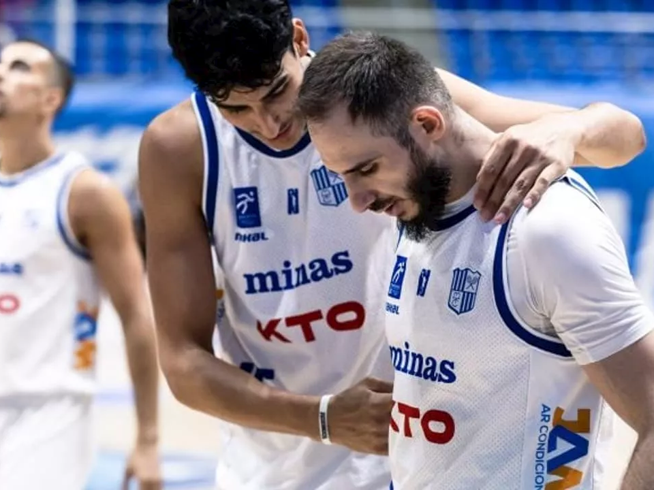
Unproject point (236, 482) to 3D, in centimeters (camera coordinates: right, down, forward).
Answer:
(-24, 62, 658)

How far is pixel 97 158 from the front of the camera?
23.0 m

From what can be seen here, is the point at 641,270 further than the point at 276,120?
Yes

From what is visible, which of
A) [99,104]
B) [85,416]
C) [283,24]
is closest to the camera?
[283,24]

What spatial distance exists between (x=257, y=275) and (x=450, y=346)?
1485mm

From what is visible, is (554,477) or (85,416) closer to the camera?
(554,477)

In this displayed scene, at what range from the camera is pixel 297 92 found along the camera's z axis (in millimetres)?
5278

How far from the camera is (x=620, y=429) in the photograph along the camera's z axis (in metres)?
11.2

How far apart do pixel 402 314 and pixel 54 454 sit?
14.8ft

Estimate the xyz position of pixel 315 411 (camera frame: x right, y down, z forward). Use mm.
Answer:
(-26, 386, 5842)

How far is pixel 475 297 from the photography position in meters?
4.70

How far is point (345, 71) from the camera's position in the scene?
473 cm

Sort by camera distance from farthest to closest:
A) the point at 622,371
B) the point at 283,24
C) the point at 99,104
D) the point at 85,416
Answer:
the point at 99,104 > the point at 85,416 > the point at 283,24 > the point at 622,371

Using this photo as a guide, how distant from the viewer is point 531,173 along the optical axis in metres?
4.64

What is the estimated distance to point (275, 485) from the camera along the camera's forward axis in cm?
645

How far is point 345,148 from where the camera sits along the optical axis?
4733 mm

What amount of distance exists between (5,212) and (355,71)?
17.3 feet

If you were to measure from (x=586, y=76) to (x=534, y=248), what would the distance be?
2514 cm

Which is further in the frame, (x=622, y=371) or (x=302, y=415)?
(x=302, y=415)

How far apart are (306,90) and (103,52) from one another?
78.9ft

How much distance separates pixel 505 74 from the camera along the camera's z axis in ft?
96.3

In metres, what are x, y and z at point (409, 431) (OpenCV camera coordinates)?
(0.16, 0.37, 5.06)

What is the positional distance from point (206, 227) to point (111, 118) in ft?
55.5
